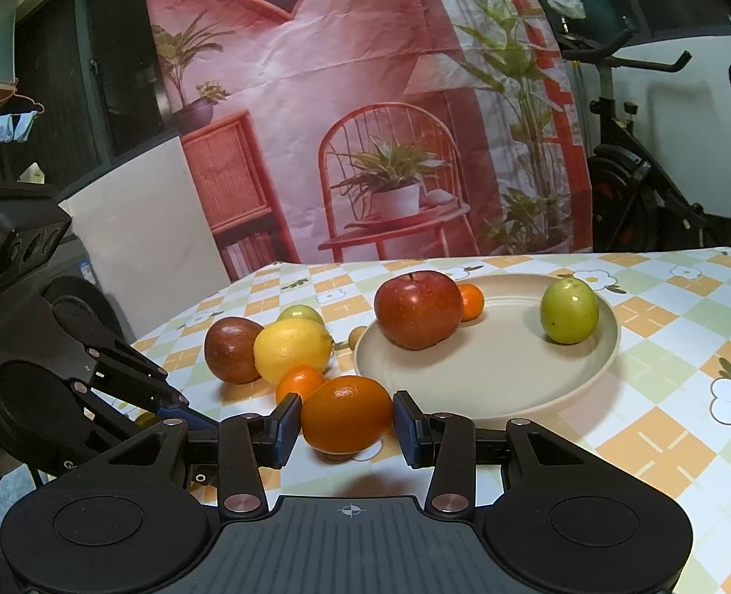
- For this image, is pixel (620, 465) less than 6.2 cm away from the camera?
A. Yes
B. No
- B
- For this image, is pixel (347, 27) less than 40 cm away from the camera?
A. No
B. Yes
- A
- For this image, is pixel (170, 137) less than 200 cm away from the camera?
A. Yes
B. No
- A
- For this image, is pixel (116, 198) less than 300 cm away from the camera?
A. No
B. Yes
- B
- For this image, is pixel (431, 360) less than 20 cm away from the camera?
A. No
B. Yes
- A
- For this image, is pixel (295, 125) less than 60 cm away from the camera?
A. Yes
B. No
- B
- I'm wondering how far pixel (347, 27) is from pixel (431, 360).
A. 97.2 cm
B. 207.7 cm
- A
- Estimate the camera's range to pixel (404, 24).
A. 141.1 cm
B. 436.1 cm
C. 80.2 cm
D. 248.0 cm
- C
